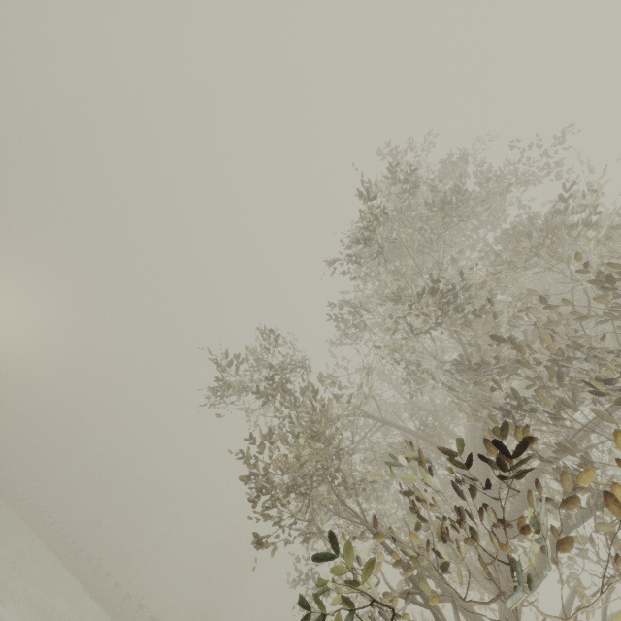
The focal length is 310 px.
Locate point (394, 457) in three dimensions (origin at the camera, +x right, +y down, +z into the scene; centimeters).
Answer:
(79, 139, 294)

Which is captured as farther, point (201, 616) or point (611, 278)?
point (201, 616)

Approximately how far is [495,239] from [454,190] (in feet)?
6.96

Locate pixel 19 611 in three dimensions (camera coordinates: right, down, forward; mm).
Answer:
(-13103, 13584, 14000)

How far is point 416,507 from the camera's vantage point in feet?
10.3

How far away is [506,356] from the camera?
6.33 metres

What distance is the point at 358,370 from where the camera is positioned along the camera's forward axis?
368 inches

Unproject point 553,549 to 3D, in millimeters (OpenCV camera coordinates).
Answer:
(4039, 3975, 5160)

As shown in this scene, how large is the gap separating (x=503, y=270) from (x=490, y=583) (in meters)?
5.83

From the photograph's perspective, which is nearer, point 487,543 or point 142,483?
point 487,543

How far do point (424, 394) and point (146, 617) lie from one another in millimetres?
34648

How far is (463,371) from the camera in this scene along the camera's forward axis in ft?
19.5

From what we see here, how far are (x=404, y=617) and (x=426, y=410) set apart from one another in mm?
7053

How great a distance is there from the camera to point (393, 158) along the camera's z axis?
977 centimetres

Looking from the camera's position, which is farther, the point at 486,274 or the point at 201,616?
the point at 201,616

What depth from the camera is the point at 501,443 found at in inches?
79.9

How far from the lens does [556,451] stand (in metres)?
3.94

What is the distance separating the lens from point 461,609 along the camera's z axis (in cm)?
533

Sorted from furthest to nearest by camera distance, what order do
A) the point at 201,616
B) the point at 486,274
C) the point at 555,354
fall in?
the point at 201,616, the point at 486,274, the point at 555,354

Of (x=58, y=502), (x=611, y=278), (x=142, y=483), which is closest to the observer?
(x=611, y=278)

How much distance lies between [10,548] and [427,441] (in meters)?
31.5
